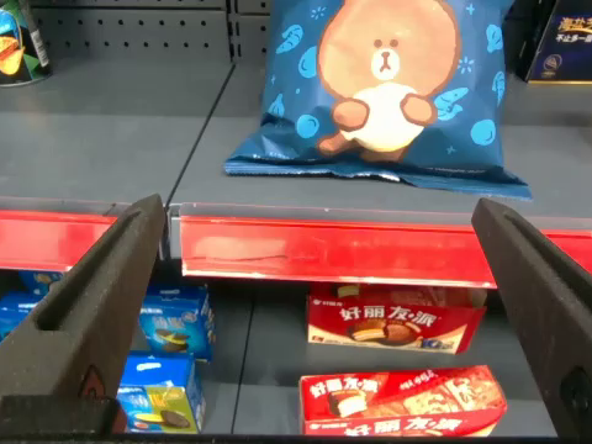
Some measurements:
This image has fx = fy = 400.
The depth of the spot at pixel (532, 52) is 0.442 metres.
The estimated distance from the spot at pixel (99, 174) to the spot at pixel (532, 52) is 0.454 metres.
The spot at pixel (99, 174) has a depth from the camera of 0.300 metres.
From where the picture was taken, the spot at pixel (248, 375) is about 0.640 metres away.
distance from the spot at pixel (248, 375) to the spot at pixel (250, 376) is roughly 0.005 metres
